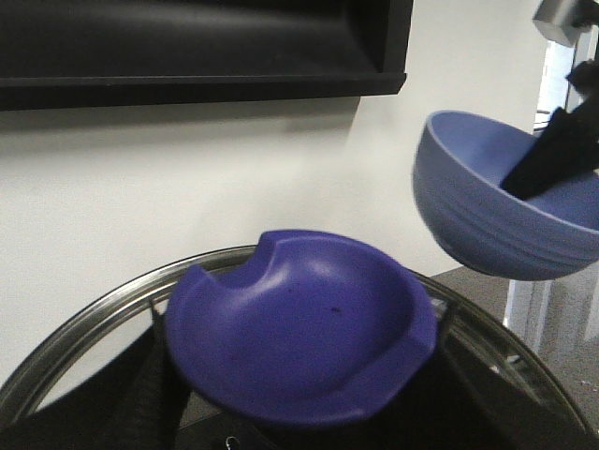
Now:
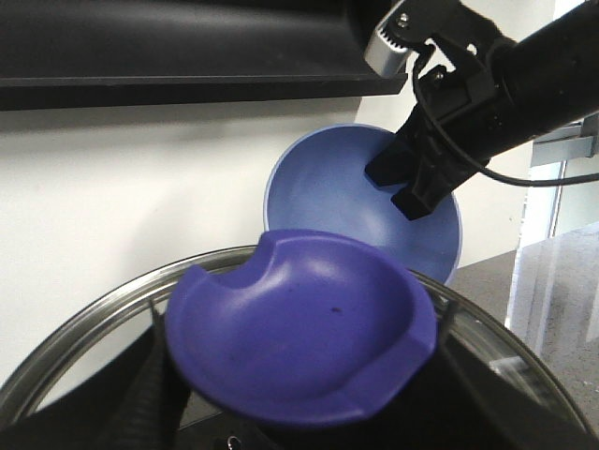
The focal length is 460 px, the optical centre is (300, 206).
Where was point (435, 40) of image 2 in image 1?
moved
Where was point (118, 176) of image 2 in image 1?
[116, 176]
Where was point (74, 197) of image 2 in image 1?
[72, 197]
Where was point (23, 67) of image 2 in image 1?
[21, 68]
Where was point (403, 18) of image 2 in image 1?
moved
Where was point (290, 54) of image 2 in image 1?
[289, 54]
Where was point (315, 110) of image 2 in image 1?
[314, 109]
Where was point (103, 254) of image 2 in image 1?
[102, 254]
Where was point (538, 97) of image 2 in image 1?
moved
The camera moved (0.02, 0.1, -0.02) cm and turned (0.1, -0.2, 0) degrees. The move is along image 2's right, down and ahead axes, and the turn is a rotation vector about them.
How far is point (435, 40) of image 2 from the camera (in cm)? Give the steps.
Match in image 1: it moved, so can't triangulate
Estimated depth ≈ 26.6 cm
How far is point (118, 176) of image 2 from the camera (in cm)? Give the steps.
Match in image 1: (116, 176)
Lens distortion: small
Without the rotation = (116, 176) rotated by (-0.1, 0.2, 0) degrees = (118, 177)
Disparity in y = 177 - 176 = 1 px, too small to triangulate
Estimated depth ≈ 45.2 cm
